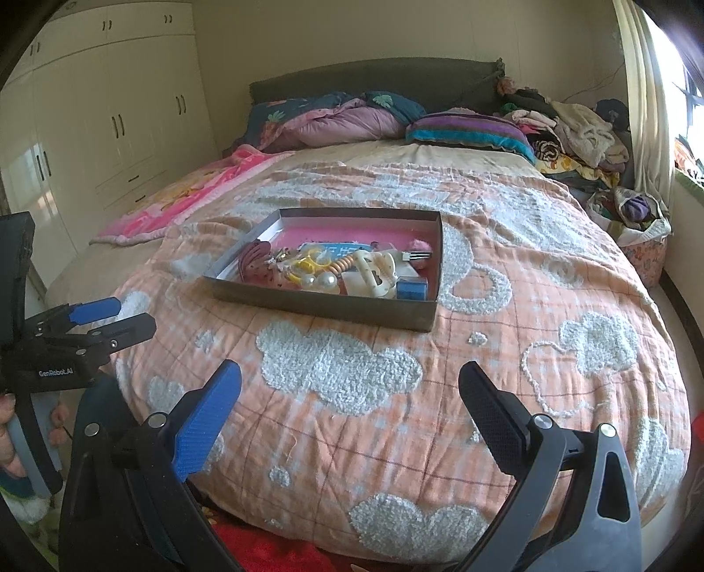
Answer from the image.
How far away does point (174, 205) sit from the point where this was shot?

76.1 centimeters

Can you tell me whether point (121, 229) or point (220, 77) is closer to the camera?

point (121, 229)

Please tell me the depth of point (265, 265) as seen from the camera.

35.7 centimeters

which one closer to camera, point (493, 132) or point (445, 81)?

point (493, 132)

